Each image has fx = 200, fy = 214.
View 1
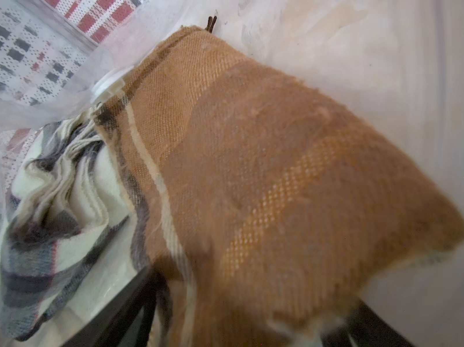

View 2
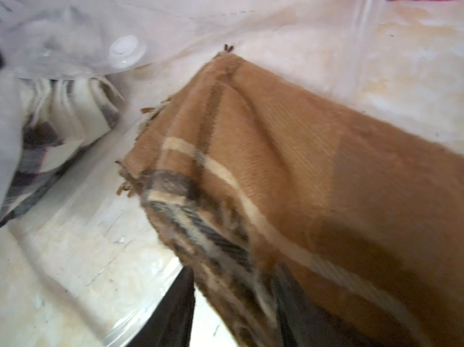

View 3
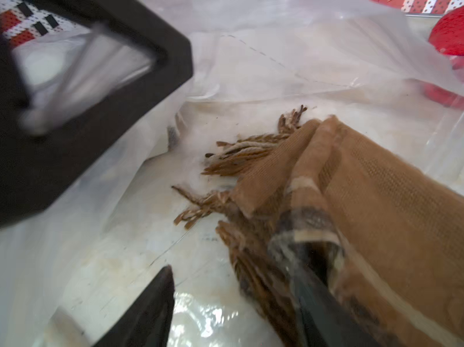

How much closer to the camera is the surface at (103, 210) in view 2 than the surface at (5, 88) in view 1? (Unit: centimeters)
22 cm

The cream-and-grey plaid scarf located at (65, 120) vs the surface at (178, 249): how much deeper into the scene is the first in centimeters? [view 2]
8 cm

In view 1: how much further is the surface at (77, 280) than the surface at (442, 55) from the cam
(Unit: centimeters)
11 cm

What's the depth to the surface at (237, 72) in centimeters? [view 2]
14 cm

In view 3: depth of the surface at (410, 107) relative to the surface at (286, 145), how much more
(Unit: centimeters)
7 cm

